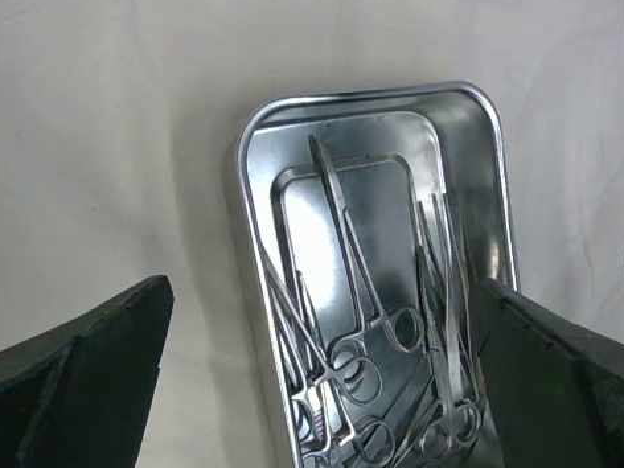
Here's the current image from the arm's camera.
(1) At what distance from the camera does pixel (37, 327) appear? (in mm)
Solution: 228 millimeters
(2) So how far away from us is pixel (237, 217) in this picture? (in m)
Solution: 0.27 meters
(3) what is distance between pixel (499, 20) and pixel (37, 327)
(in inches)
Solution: 13 inches
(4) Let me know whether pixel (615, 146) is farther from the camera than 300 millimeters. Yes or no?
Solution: yes
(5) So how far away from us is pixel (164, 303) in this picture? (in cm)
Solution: 15 centimeters
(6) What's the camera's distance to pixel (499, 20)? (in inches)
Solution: 14 inches
